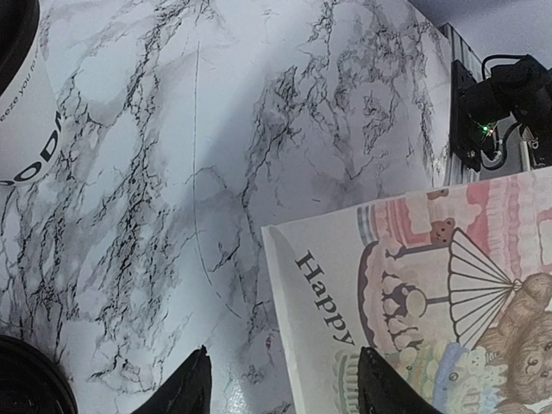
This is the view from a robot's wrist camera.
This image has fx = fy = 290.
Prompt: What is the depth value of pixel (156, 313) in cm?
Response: About 16.6 cm.

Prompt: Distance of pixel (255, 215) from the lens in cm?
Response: About 20.3 cm.

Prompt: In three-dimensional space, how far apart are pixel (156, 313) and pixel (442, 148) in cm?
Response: About 34.5 cm.

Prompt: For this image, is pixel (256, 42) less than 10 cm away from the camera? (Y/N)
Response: N.

